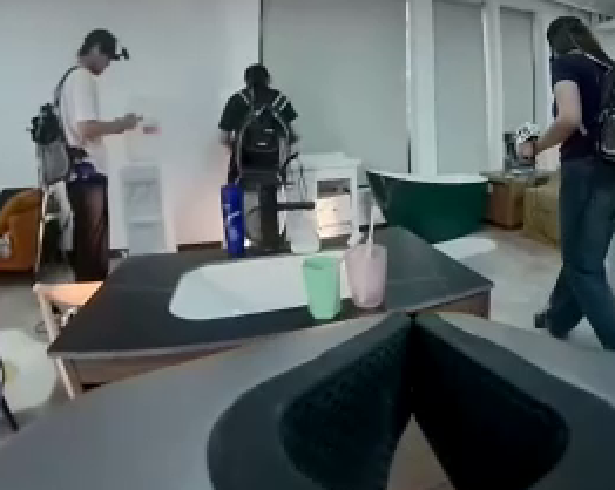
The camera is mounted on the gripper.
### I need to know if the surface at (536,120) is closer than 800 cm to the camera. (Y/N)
Y

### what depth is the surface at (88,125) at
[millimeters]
1742

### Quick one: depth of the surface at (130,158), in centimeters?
257.1

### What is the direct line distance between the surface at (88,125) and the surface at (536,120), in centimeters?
454.8

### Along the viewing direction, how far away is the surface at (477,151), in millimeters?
3623

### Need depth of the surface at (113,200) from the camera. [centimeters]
309.8

